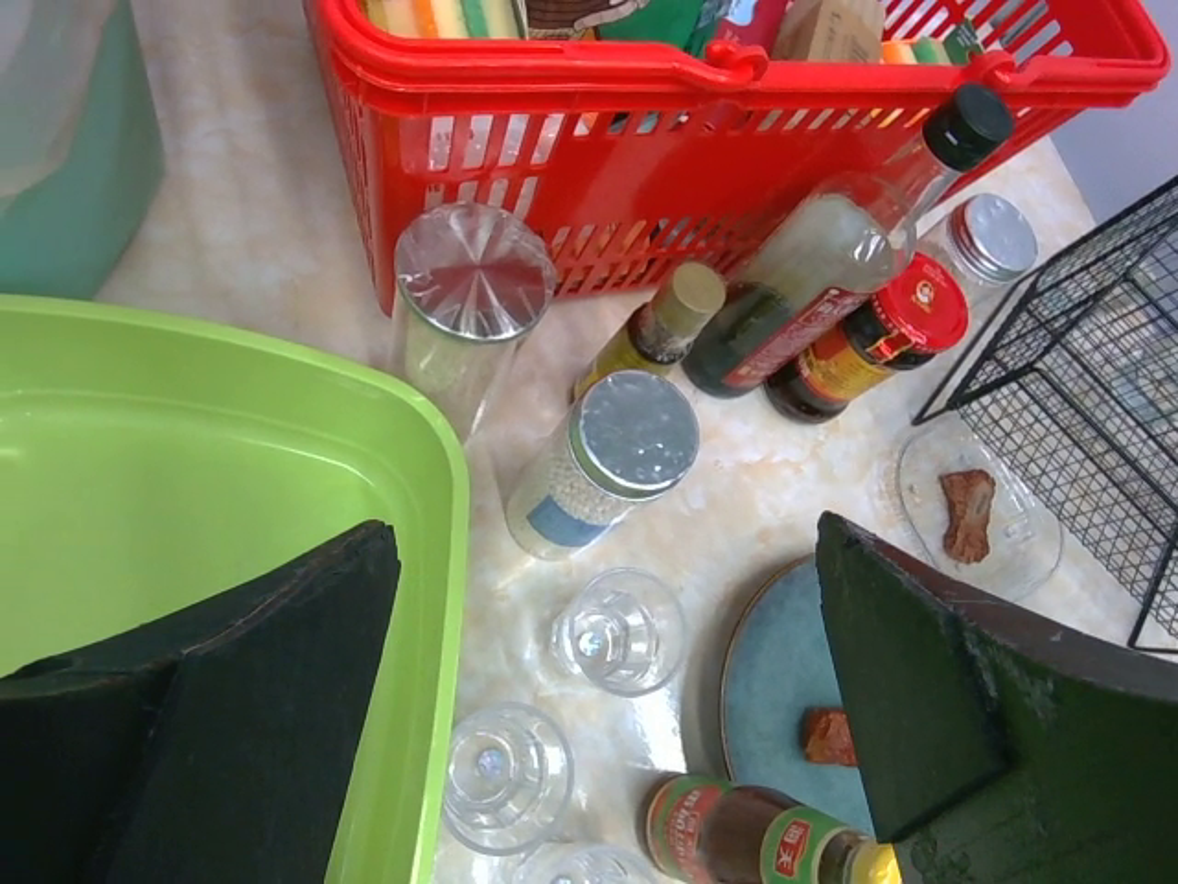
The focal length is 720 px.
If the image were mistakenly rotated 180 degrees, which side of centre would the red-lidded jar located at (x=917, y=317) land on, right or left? left
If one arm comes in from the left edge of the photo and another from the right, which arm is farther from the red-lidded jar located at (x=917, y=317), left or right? left
